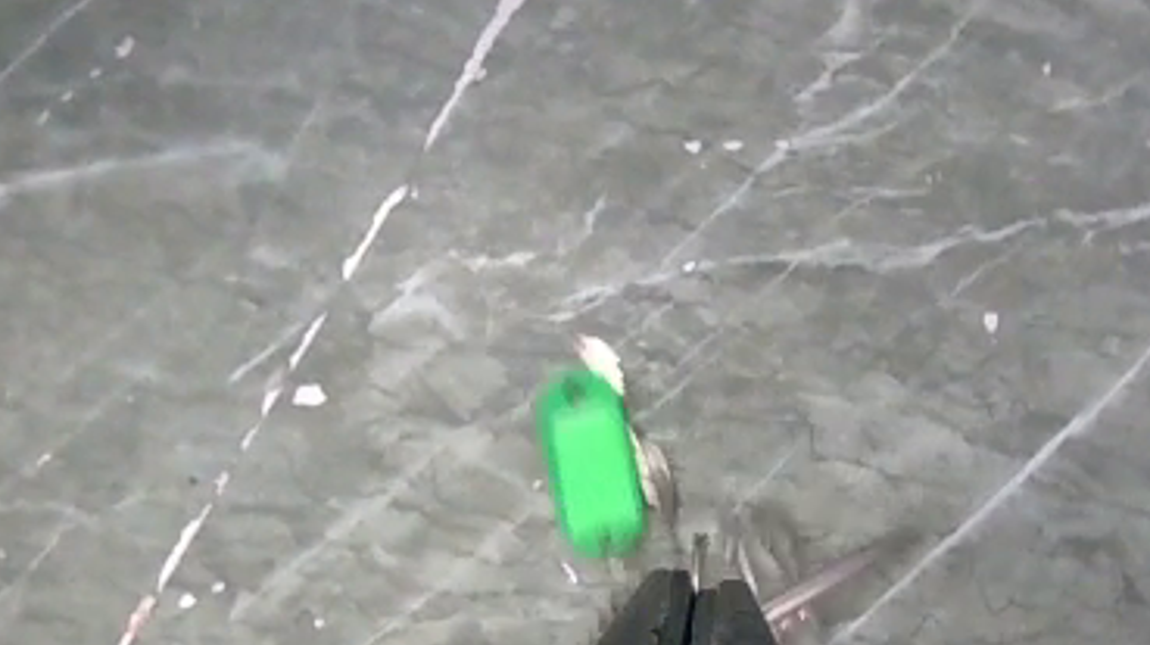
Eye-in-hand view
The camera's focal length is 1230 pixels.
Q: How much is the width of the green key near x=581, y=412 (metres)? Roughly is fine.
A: About 0.02 m
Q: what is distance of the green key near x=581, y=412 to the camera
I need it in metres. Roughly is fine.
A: About 0.30 m
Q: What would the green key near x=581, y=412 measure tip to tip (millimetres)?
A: About 51 mm
